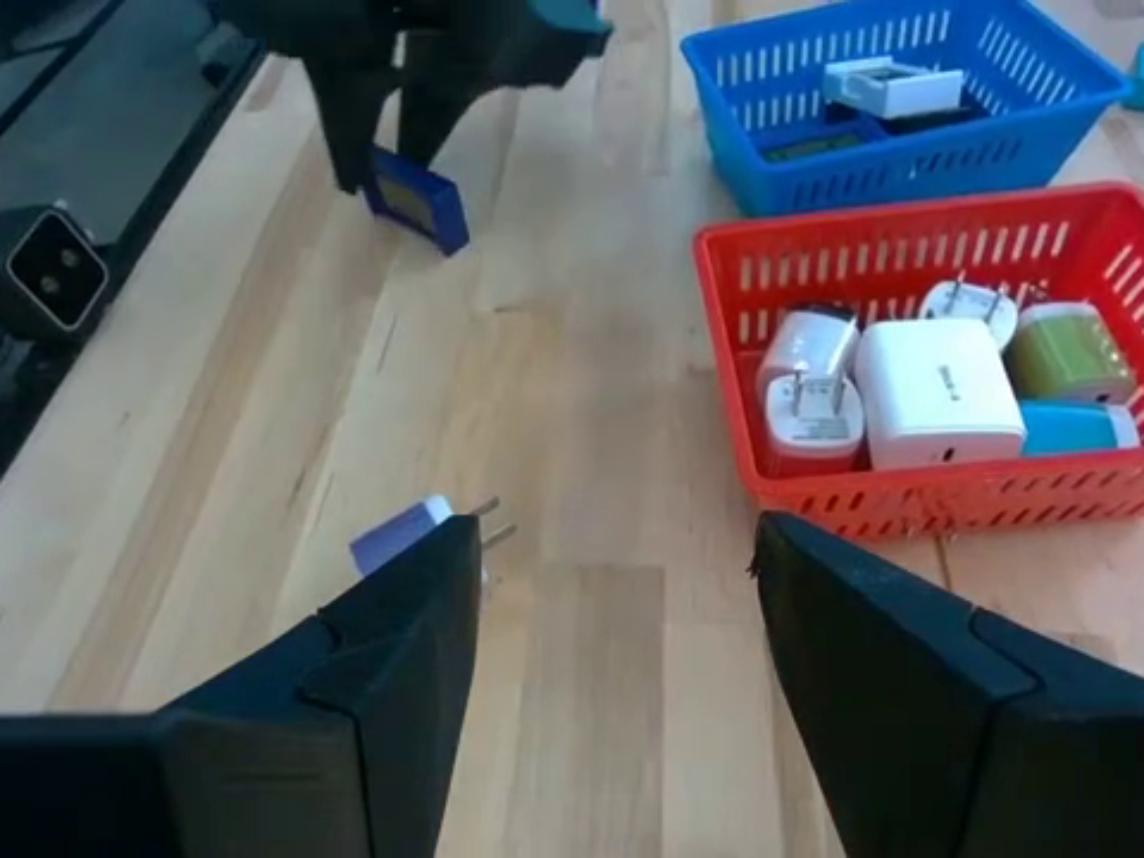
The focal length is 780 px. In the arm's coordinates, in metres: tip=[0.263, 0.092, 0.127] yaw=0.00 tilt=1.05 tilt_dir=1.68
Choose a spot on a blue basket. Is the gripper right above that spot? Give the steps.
Blue basket: pixel (832, 179)
Where the gripper would land: (691, 808)
Offset right in the image ≈ 0.079 m
Offset up in the image ≈ 0.214 m
Image right, in the arm's axes = (cos(yaw), sin(yaw)) = (cos(0.00), sin(0.00)) = (1.000, 0.000)
Image up, in the arm's axes = (-sin(yaw), cos(yaw)) = (0.000, 1.000)
Move = offset right × image right + offset up × image up = 0.079 × (1.000, 0.000) + 0.214 × (0.000, 1.000) = (0.079, 0.214) m
New position = tip + move = (0.263, 0.092) + (0.079, 0.214) = (0.342, 0.306) m
Length of the move = √(0.079² + 0.214²) = 0.228 m
Lined up (within 0.02 m)? 0.228 ≥ 0.02, so no
